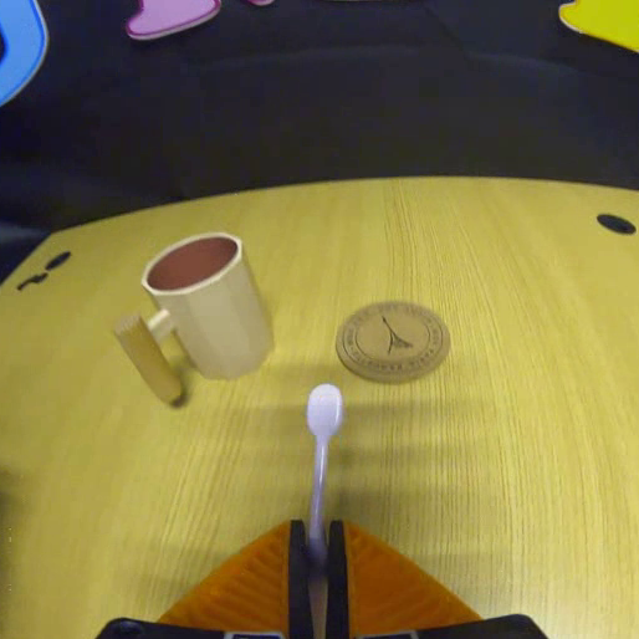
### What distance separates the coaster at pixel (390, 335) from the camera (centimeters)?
30.4 centimeters

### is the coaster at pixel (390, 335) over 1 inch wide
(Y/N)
Y

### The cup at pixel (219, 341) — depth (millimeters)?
273 millimeters

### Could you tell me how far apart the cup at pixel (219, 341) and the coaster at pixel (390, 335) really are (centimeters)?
13.1 centimeters

